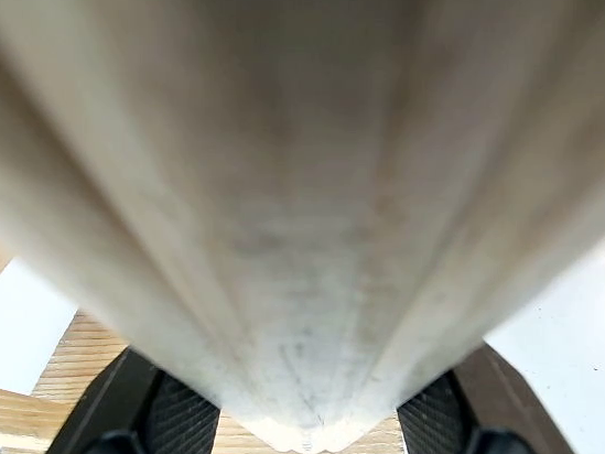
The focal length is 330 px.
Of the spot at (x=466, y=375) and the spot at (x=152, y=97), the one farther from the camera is the spot at (x=466, y=375).
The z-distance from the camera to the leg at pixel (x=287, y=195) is 0.042 meters.
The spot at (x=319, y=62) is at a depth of 0.035 meters.
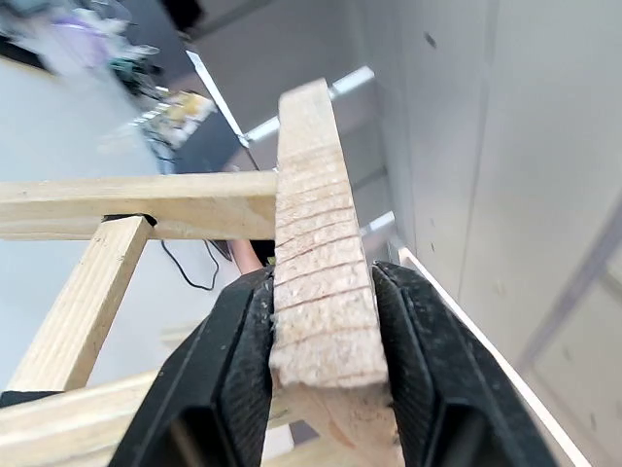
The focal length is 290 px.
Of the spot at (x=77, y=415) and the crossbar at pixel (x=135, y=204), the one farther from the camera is the crossbar at pixel (x=135, y=204).
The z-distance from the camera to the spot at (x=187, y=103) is 0.937 meters.
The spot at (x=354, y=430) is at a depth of 0.079 meters.
